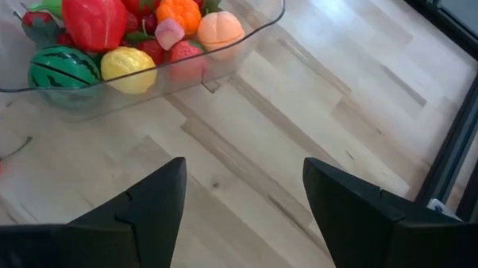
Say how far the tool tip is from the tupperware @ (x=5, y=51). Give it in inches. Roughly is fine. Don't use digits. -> Thirteen inches.
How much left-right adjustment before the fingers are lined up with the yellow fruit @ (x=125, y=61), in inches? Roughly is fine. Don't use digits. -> Left four inches.
